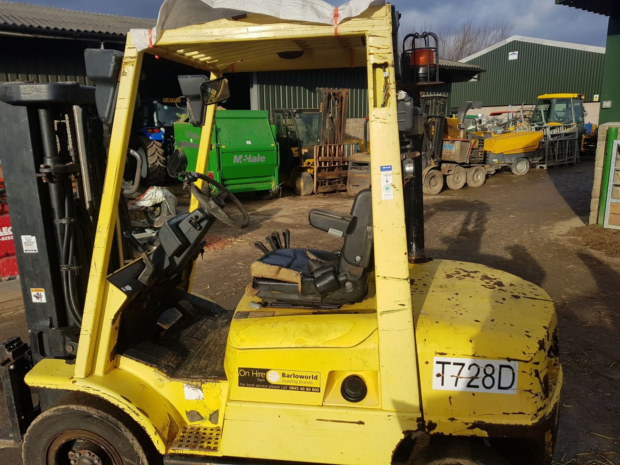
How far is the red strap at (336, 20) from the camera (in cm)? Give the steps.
Opposite edges: (335, 7), (335, 37)
Physical span ≈ 13.1 cm
Span in pixels = 37 − 7 = 30 px
Focal length ≈ 460 px
Depth = focal length × physical span ÷ span in pixels = 460 × 13.1 ÷ 30 = 200.9 cm
